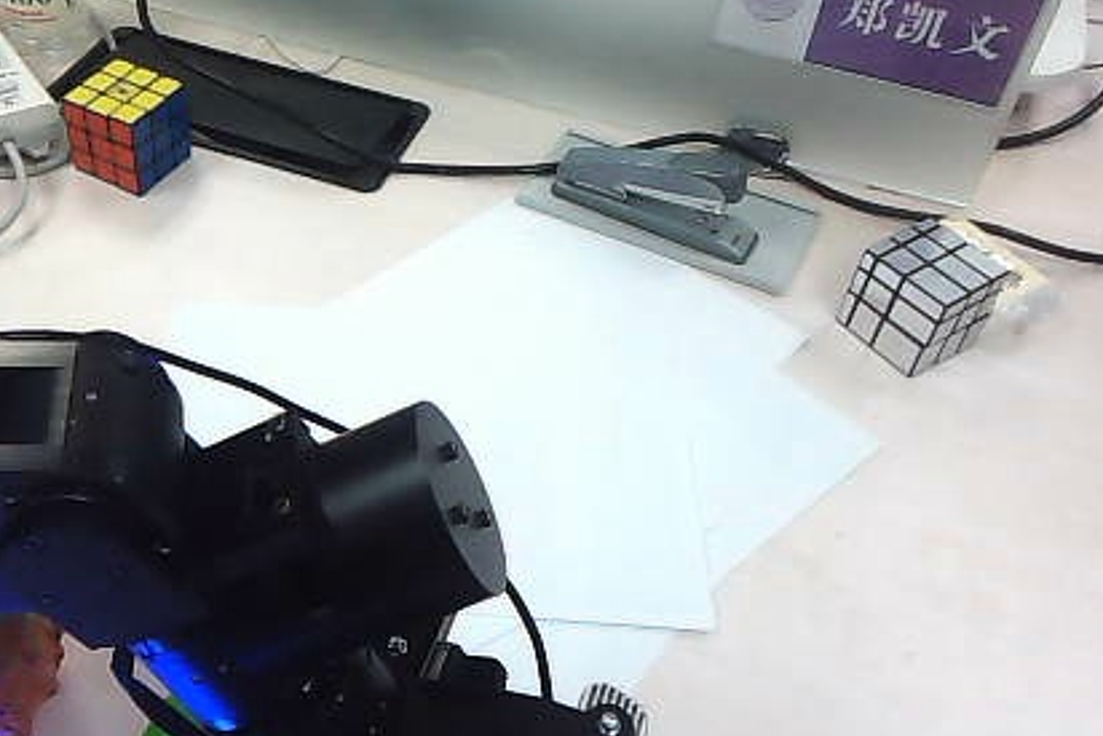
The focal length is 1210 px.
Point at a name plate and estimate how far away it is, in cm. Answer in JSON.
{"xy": [892, 20], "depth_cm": 75.3}
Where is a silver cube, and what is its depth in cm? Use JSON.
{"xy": [924, 290], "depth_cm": 68.4}
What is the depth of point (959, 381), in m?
0.712
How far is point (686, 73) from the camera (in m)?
0.840
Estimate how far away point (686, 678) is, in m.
0.570
